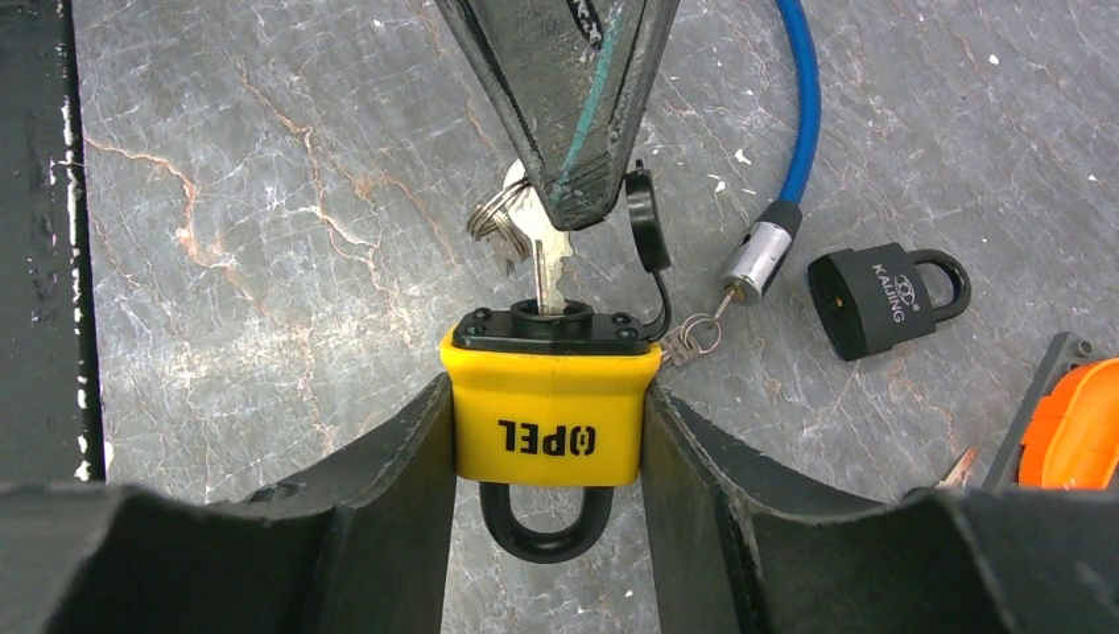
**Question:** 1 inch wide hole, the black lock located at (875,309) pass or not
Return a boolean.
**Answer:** False

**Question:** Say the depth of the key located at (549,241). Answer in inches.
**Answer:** About 5.0 inches

